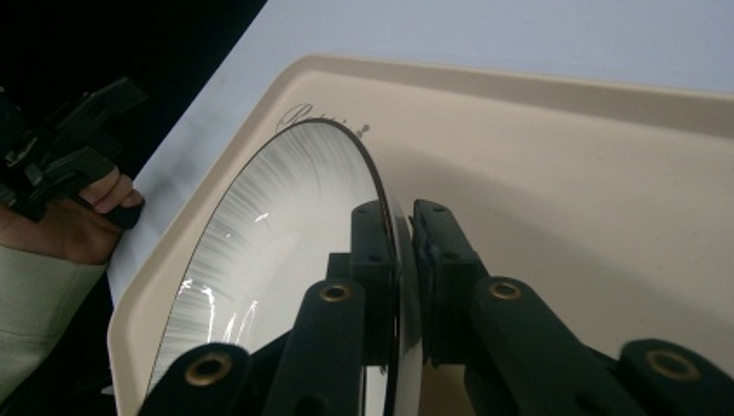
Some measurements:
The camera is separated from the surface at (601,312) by 11.6 centimetres.
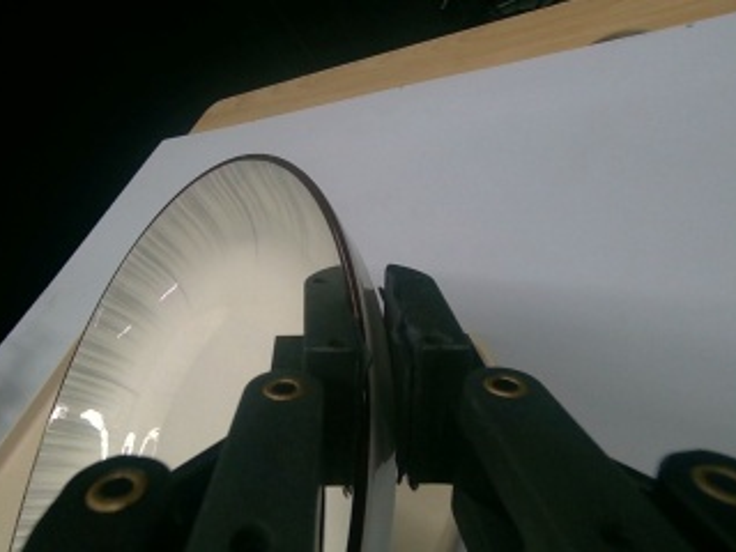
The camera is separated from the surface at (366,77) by 49.7 centimetres.
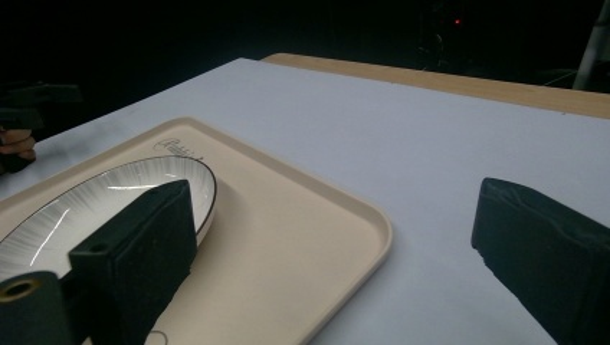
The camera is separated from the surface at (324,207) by 26.1 centimetres.
